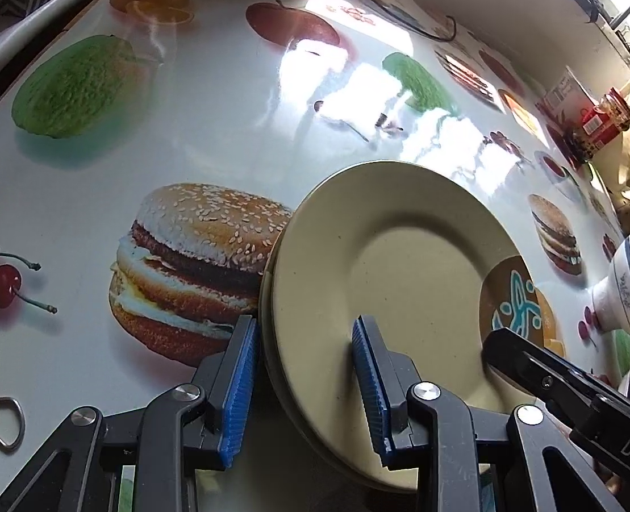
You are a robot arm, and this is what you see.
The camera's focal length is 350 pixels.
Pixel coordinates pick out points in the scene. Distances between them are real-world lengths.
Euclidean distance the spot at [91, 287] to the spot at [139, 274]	2.1cm
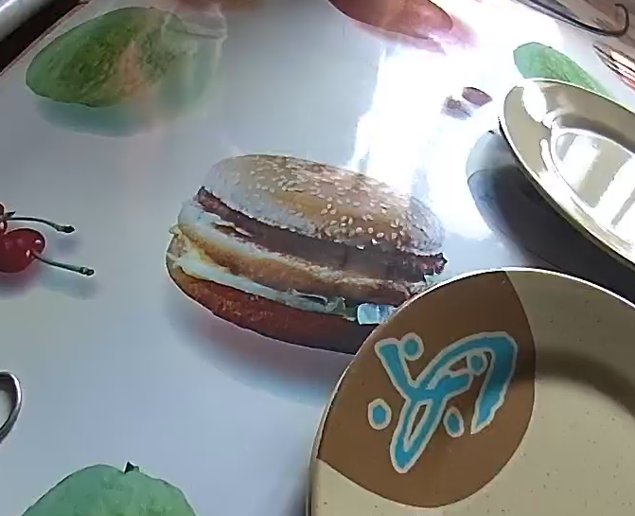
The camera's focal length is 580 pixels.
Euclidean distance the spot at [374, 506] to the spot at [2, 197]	16.0cm
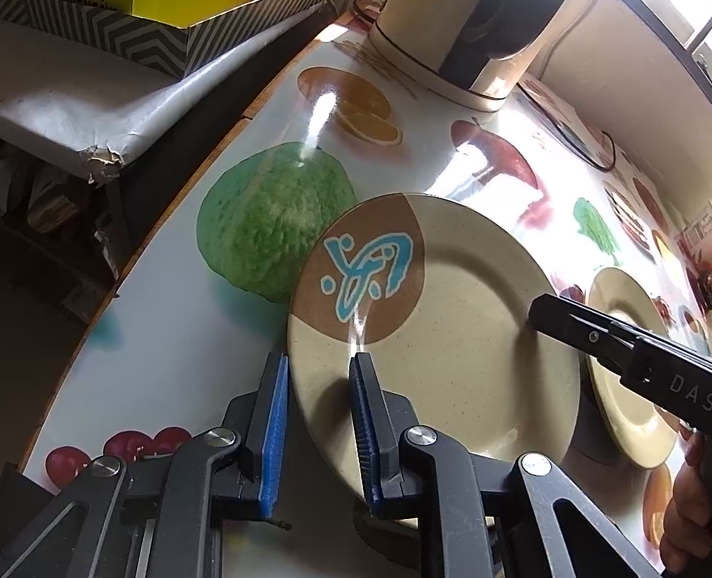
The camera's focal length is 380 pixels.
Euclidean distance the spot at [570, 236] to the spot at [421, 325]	18.4cm
